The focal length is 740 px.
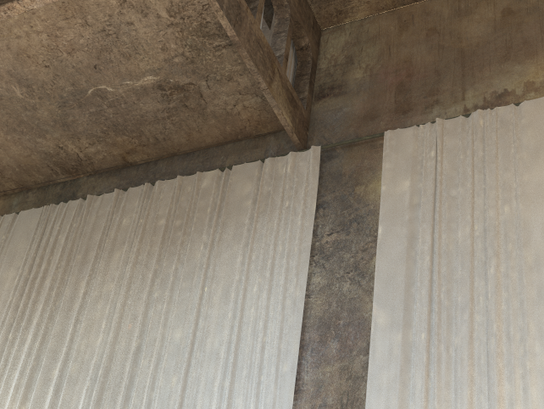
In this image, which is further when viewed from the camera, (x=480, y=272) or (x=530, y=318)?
(x=480, y=272)

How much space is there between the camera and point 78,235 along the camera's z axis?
12.4 meters

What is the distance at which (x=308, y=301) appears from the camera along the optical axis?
9710 millimetres

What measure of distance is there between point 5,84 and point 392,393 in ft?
25.4

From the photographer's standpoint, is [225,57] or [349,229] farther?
[225,57]

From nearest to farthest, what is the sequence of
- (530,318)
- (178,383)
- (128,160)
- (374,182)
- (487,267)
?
(530,318), (487,267), (178,383), (374,182), (128,160)

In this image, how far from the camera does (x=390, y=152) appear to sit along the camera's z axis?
34.4 ft

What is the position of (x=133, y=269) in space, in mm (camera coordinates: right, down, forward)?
(-2076, 981, 11292)

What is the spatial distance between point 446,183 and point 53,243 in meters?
6.56

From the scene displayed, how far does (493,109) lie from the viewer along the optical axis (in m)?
10.2

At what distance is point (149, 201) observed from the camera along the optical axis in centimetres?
1206

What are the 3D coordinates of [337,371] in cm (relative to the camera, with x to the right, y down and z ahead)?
(80, 202, 886)

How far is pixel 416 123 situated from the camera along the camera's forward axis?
427 inches

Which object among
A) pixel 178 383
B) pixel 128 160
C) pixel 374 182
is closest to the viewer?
pixel 178 383

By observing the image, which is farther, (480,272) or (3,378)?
(3,378)

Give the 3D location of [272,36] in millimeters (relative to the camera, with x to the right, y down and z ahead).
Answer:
(21, -2528, 11779)

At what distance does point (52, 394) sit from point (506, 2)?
8846mm

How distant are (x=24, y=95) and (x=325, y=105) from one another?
15.4 feet

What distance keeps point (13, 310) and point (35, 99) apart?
10.9 feet

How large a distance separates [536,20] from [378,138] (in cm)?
287

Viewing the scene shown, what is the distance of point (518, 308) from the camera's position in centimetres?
818

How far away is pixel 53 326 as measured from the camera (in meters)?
11.4

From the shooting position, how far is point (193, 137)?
12423 millimetres
